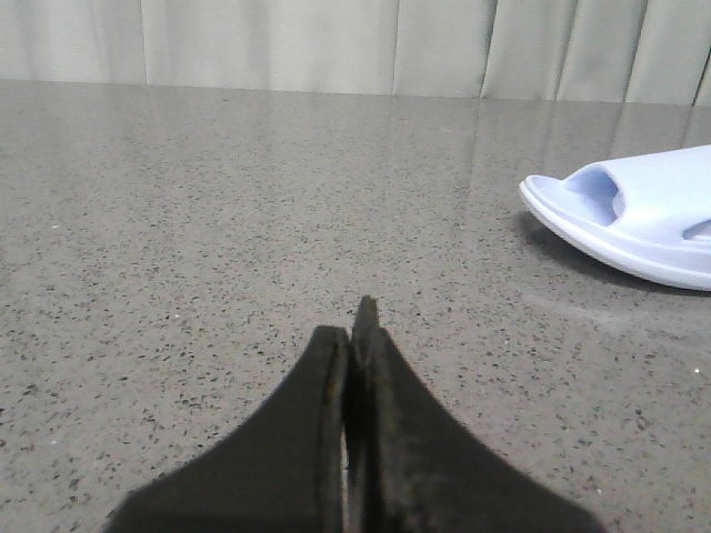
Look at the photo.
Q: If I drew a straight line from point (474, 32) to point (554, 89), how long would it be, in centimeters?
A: 13.6 centimeters
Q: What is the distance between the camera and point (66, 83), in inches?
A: 27.5 inches
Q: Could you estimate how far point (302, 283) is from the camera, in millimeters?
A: 289 millimeters
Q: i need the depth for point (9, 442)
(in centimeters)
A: 18.9 centimeters
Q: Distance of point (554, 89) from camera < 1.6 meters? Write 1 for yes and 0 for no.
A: 1
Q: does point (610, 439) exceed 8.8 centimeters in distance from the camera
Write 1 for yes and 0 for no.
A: 1
